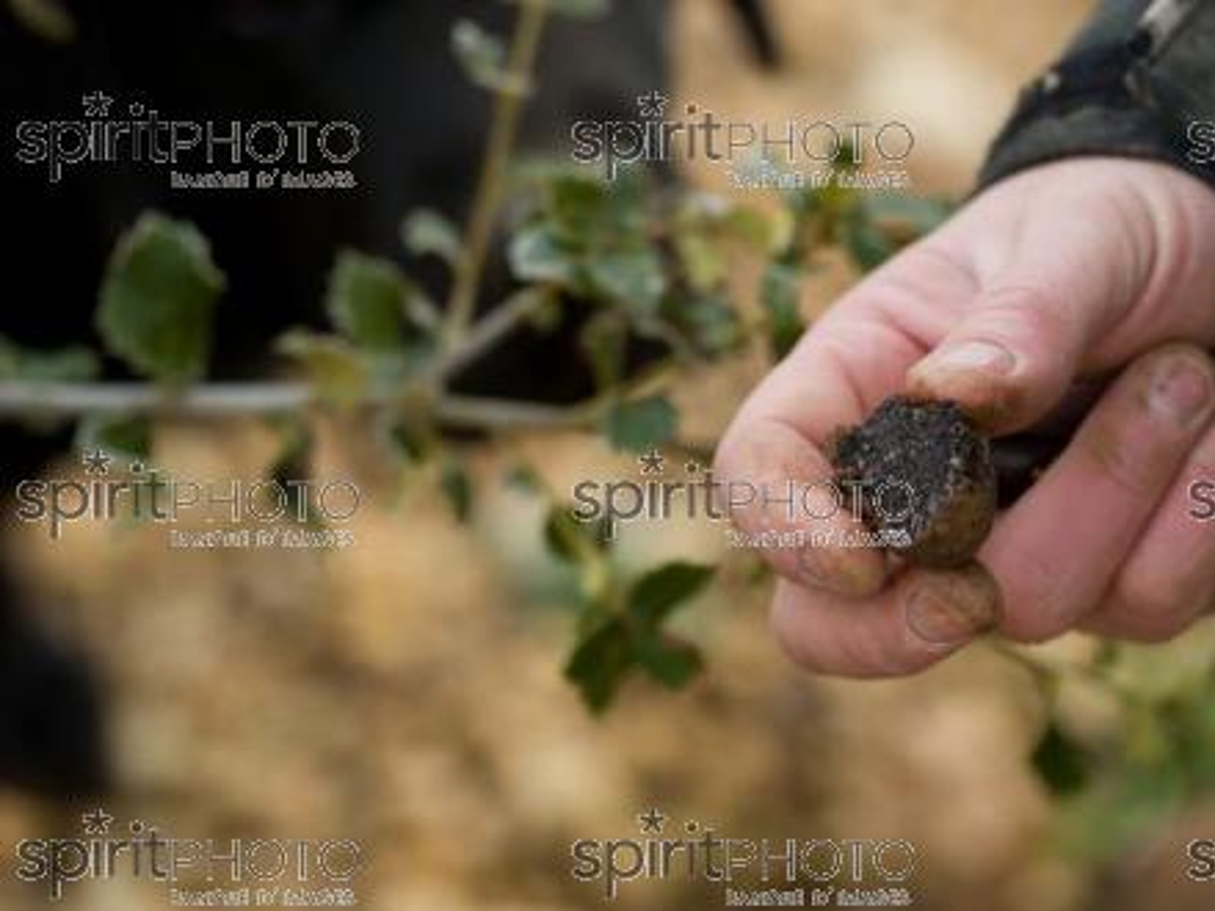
Q1. How far would I have to move to get from the green leaf located at (161, 299) to the black truffle located at (918, 478) in a straight line?
A1. 19.5 cm

Q2. depth check: the black truffle located at (918, 478) beyond the spot at pixel (606, 258)? (Y/N)
A2. N

Q3. Of the two, the spot at pixel (454, 133) and the green leaf located at (161, 299), which one is farther back?
A3. The spot at pixel (454, 133)

Q4. The spot at pixel (1213, 136): less than 45 cm from camera? (Y/N)
A4. N

Q5. What depth would a depth sensor at the camera report for the spot at pixel (410, 186)?
A5. 88.4 cm

Q6. Find the distance between the spot at pixel (410, 186) and the spot at pixel (454, 133).
A6. 1.9 cm

